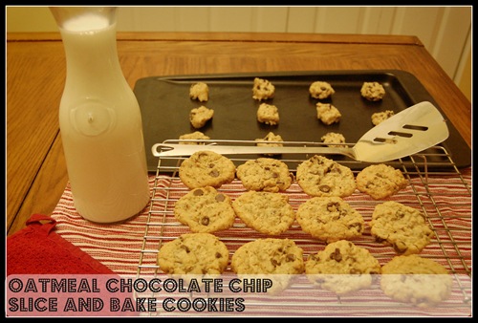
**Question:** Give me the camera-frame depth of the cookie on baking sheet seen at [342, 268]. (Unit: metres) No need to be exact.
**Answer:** About 0.71 m.

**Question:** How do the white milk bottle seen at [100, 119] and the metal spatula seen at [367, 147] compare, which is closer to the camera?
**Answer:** The white milk bottle is closer.

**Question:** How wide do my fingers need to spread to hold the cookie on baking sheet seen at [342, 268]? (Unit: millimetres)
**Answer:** I'd put it at 75 mm.

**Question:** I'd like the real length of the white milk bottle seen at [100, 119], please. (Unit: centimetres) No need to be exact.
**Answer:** Looks like 23 cm.

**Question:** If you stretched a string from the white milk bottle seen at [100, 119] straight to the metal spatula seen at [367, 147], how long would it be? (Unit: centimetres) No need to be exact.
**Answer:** My estimate is 33 cm.

